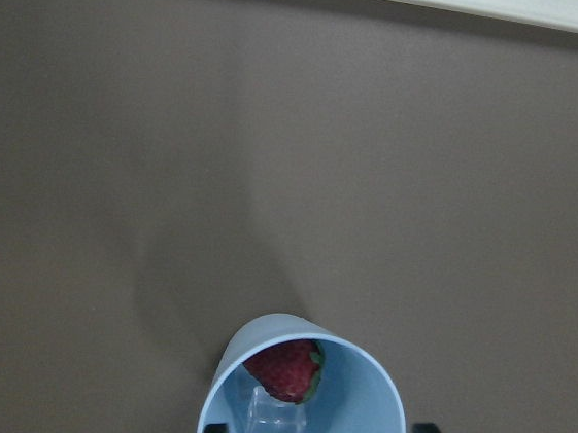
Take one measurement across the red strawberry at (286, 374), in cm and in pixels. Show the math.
Physical size: about 3.1 cm
Endpoints: (263, 386), (322, 356)
Size in pixels = sqrt((322 - 263)^2 + (386 - 356)^2) = 66 px
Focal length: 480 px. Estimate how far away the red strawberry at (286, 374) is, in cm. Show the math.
Depth = focal length * physical size / size in pixels = 480 * 3.1 / 66 = 22.5 cm
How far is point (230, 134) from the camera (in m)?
0.256
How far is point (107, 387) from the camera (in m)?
0.240
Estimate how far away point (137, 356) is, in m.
0.243
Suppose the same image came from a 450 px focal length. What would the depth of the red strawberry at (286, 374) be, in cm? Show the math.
Depth = focal length * physical size / size in pixels = 450 * 3.1 / 66 = 21.1 cm
